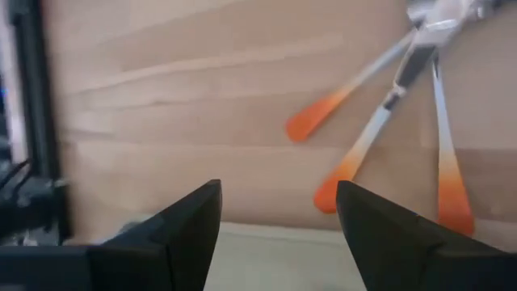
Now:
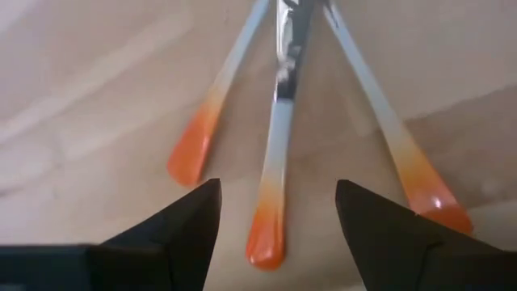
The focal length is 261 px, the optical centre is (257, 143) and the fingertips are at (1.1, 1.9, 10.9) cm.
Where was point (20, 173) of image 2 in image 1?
[179, 94]
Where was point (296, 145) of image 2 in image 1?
[380, 139]
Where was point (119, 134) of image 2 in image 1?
[261, 93]
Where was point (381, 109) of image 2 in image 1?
[444, 136]
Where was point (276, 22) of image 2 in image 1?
[401, 62]
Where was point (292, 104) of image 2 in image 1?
[389, 114]
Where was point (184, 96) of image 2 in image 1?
[318, 85]
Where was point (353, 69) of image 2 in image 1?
[436, 106]
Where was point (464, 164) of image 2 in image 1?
[485, 189]
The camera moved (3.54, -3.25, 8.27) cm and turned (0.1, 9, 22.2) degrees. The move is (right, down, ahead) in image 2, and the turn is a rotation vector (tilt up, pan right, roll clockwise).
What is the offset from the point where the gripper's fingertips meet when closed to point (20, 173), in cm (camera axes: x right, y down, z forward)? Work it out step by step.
Match in image 1: (179, 94)
Lens distortion: small
Without the rotation = (179, 94) rotated by (-0.1, -9, -22.2) degrees = (119, 135)
Disparity in x = 119 − 20 = 99 px
Pixels from centre = 119 − 257 = -138 px
Depth = (focal length × move right − pixels from centre × move ahead) / disparity = (261 × 3.54 − (-138) × 8.27) / 99 = (923.94 − (-1141.26)) / 99 = 2065.2 / 99 = 20.9 cm
Right of the camera ≈ -19.3 cm
Down from the camera ≈ 2.4 cm
From the fingertips = (right, down, depth) − fingertips = (-19.3, 2.4, 20.9) − (1.1, 1.9, 10.9) = (-20.4, 0.5, 10.0) cm
Between the fingers? no
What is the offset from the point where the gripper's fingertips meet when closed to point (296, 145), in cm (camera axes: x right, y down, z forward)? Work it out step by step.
Match in image 1: (380, 139)
Lens distortion: small
Without the rotation = (380, 139) rotated by (-0.1, -9, -22.2) degrees = (324, 104)
Disparity in y = 104 − 145 = -41 px
Pixels from centre = 104 − 143 = -39 px
Depth = (focal length × move down − pixels from centre × move ahead) / disparity = (261 × (-3.25) − (-39) × 8.27) / (-41) = (-848.25 − (-322.53)) / (-41) = -525.72 / (-41) = 12.8 cm
Right of the camera = (x − centre x) × depth / focal length = (296 − 257) × 12.8 / 261 = 1.9 cm
Down from the camera = (y − centre y) × depth / focal length = (145 − 143) × 12.8 / 261 = 0.1 cm
From the fingertips = (right, down, depth) − fingertips = (1.9, 0.1, 12.8) − (1.1, 1.9, 10.9) = (0.8, -1.8, 1.9) cm
Between the fingers? no
